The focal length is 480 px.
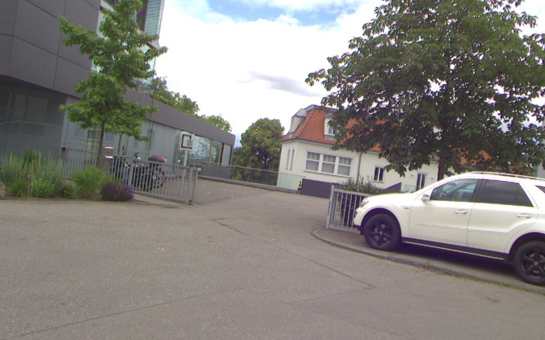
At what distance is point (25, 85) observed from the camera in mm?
15705

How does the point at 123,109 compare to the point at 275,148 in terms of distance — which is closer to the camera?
the point at 123,109

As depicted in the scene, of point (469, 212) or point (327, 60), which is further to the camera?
point (327, 60)

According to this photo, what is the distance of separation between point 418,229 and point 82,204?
752cm

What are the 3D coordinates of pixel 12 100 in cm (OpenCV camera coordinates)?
(-885, -230, 1743)

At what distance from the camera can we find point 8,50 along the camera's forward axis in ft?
45.3

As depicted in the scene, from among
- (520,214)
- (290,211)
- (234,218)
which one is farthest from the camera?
(290,211)

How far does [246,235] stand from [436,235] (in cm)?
386

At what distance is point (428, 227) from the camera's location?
9.03 meters

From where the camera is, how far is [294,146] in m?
40.7

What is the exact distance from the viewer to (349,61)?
12.1 m

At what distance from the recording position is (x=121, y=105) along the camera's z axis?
13207mm

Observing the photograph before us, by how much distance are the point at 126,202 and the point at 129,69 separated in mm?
3371

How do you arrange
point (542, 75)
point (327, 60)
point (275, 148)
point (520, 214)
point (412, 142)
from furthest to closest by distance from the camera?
point (275, 148) > point (327, 60) > point (412, 142) > point (542, 75) > point (520, 214)

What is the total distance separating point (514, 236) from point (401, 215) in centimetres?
209

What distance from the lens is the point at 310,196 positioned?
28.8 metres

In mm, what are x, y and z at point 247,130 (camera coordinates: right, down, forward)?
(-3563, -5628, 72102)

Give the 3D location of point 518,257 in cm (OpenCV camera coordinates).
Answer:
(424, 146, 797)

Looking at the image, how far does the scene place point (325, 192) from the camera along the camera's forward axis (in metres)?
28.8

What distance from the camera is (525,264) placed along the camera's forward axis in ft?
26.7

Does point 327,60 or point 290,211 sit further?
point 290,211

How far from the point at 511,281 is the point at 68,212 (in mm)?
8272

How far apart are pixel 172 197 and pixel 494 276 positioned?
1138 centimetres
